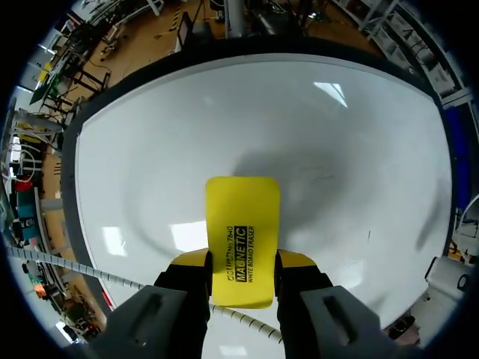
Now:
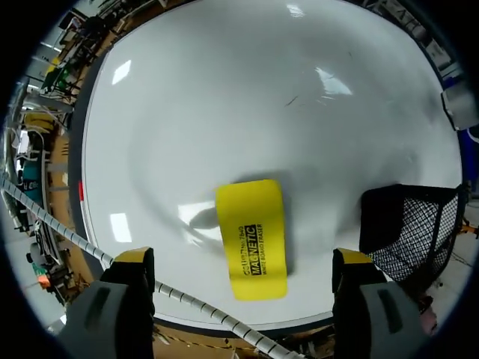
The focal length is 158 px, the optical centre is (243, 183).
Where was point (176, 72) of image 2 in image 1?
hidden
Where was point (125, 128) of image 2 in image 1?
hidden
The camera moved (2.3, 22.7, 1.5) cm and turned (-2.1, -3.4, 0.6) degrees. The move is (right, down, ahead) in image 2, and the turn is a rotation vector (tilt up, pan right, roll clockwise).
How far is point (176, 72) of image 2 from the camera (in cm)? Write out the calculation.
In image 1: hidden, so can't triangulate
Depth ~ 14.5 cm
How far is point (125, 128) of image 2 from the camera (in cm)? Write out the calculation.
In image 1: hidden, so can't triangulate
Depth ~ 15.5 cm
